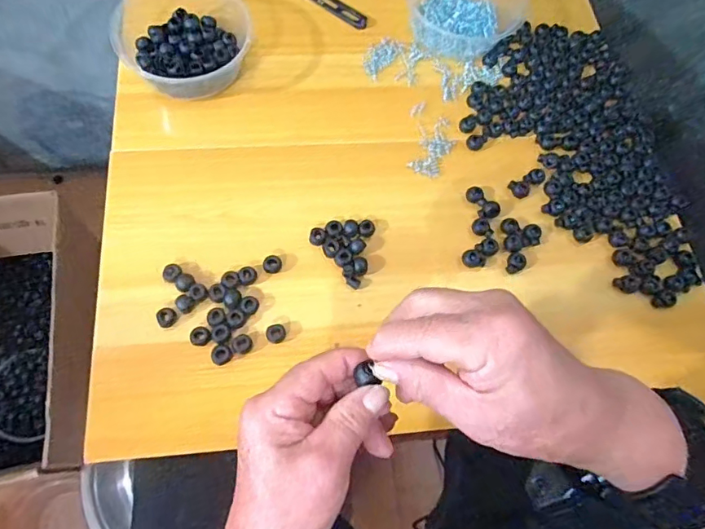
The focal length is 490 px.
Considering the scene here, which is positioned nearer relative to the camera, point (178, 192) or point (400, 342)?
point (400, 342)

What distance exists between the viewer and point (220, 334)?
431mm

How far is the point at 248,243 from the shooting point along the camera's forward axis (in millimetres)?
474

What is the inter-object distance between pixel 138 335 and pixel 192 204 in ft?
0.454

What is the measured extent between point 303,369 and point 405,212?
263 mm

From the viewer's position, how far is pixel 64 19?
66.7 cm

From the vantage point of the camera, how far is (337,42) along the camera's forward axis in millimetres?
568

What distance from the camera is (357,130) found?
52.3 centimetres

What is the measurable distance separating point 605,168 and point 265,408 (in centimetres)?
45.5

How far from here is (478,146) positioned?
53.5 cm

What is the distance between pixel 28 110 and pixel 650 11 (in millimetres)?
1082

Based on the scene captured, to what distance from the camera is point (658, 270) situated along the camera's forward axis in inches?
20.08

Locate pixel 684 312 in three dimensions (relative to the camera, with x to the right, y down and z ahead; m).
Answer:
(0.317, 0.045, 0.495)

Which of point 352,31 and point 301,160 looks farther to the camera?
point 352,31

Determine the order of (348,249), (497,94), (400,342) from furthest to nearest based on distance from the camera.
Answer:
(497,94) → (348,249) → (400,342)

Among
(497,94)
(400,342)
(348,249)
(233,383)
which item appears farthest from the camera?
(497,94)

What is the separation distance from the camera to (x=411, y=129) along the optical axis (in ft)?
1.752

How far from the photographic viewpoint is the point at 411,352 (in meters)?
0.259

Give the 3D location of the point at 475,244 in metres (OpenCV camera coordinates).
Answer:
(0.121, -0.021, 0.494)

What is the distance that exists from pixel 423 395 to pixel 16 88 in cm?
87.7

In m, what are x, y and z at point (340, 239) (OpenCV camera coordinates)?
(-0.013, -0.025, 0.475)

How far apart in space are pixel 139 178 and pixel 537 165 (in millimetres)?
417

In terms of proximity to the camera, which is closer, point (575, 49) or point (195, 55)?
point (195, 55)
